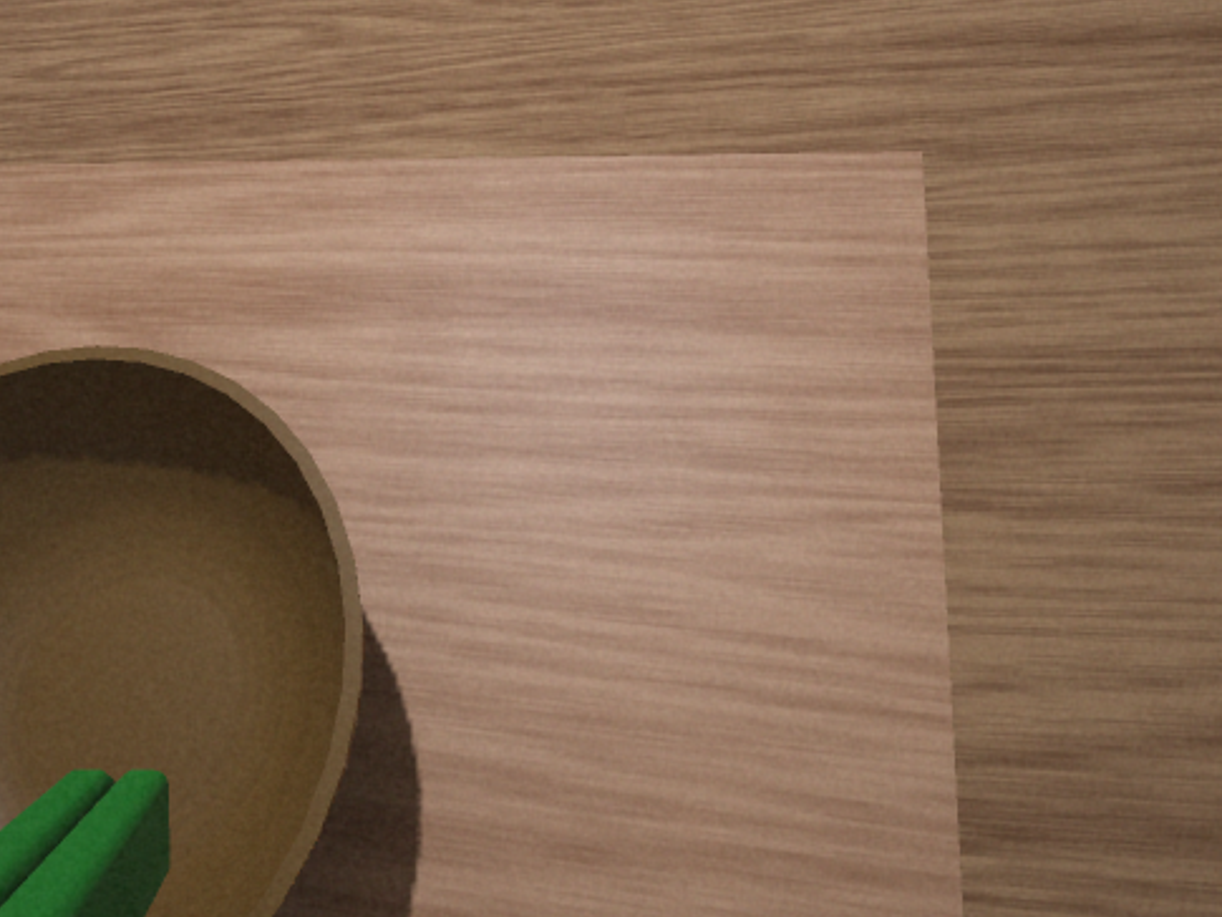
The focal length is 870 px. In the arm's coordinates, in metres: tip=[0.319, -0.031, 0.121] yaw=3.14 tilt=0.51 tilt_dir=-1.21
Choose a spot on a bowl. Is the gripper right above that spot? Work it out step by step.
Bowl: at (23, 661)
Spot straight below the gripper: (287, 813)
Error right in the image ≈ -0.071 m
Error up in the image ≈ 0.031 m
Image right, in the arm's axes = (cos(yaw), sin(yaw)) = (cos(3.14), sin(3.14)) = (-1.000, 0.002)
Image up, in the arm's axes = (-sin(yaw), cos(yaw)) = (-0.002, -1.000)
Move = error right · image right + error up · image up = -0.071 · (-1.000, 0.002) + 0.031 · (-0.002, -1.000) = (0.071, -0.031) m
Target = tip + move = (0.319, -0.031) + (0.071, -0.031) = (0.390, -0.062) m
Distance to move = √(0.071² + (-0.031)²) = 0.077 m
Lined up (within 0.02 m)? 0.077 ≥ 0.02, so no
